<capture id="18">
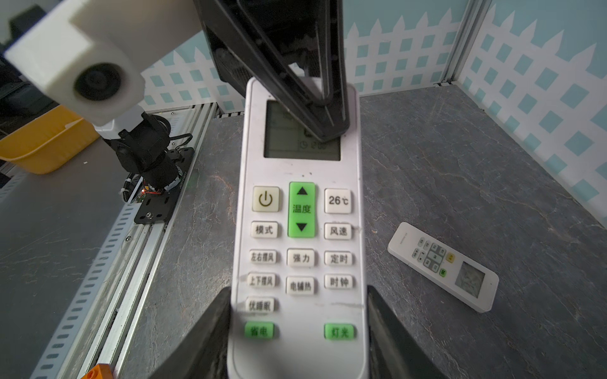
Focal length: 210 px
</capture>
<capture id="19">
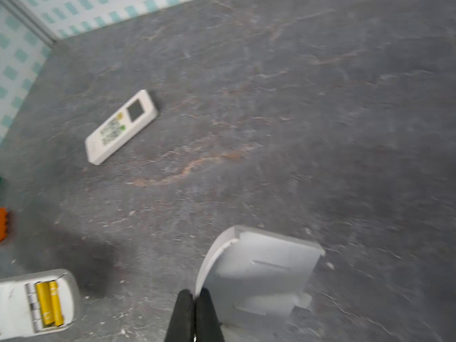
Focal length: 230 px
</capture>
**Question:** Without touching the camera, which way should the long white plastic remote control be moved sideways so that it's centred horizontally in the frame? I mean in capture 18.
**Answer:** left

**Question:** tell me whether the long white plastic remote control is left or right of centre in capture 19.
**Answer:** left

